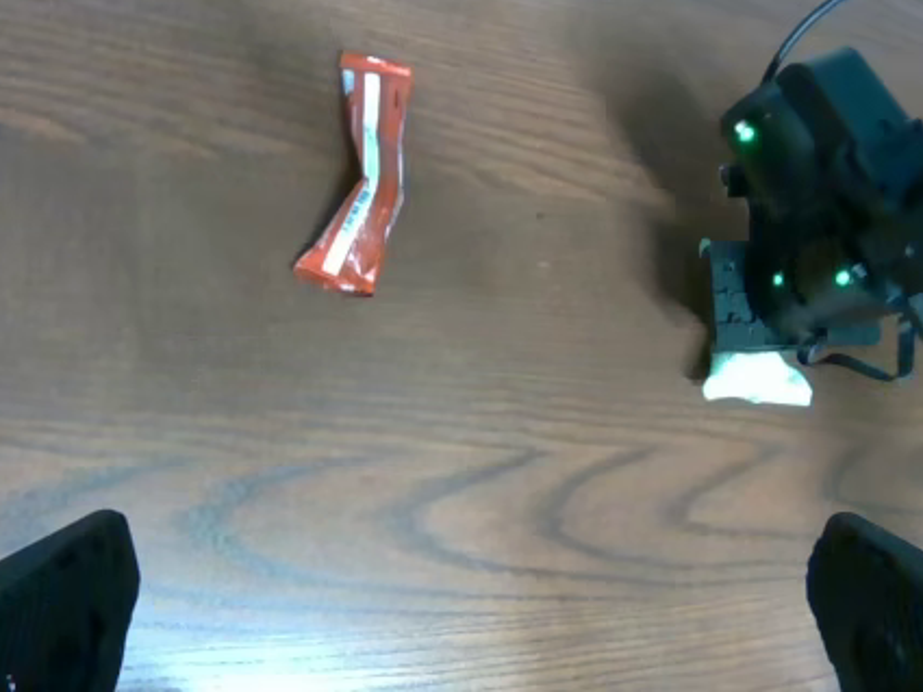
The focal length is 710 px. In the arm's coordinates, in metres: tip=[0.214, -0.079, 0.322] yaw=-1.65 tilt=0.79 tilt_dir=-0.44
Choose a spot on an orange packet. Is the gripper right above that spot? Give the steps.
Orange packet: pixel (339, 265)
Spot straight below the gripper: (265, 508)
Offset right in the picture ≈ 0.030 m
Offset up in the picture ≈ 0.144 m
Picture right, in the arm's axes = (cos(yaw), sin(yaw)) = (cos(-1.65), sin(-1.65)) = (-0.079, -0.997)
Picture up, in the arm's axes = (-sin(yaw), cos(yaw)) = (0.997, -0.079)
Move = offset right × picture right + offset up × picture up = 0.030 × (-0.079, -0.997) + 0.144 × (0.997, -0.079) = (0.141, -0.041) m
New position = tip + move = (0.214, -0.079) + (0.141, -0.041) = (0.355, -0.120) m
Length of the move = √(0.141² + (-0.041)²) = 0.147 m
Lined up (within 0.02 m)? 0.147 ≥ 0.02, so no
